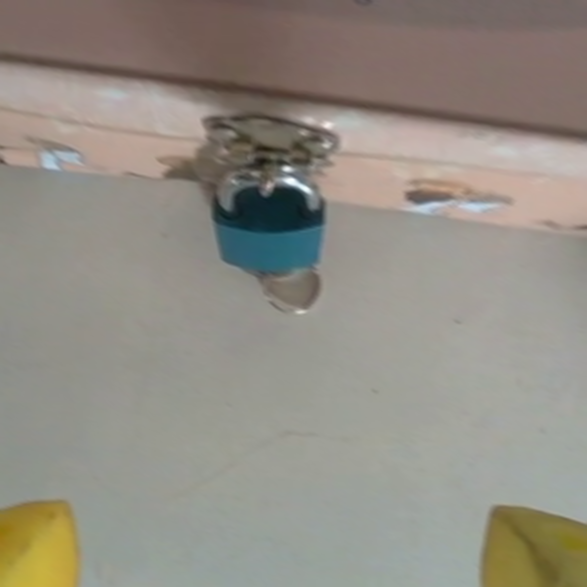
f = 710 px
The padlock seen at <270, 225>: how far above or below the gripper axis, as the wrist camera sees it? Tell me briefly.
Should be 1.6 cm up.
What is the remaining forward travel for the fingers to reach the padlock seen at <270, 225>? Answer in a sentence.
The padlock seen at <270, 225> is 7.2 cm ahead.
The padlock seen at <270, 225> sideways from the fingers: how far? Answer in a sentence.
I'd say 0.3 cm to the left.
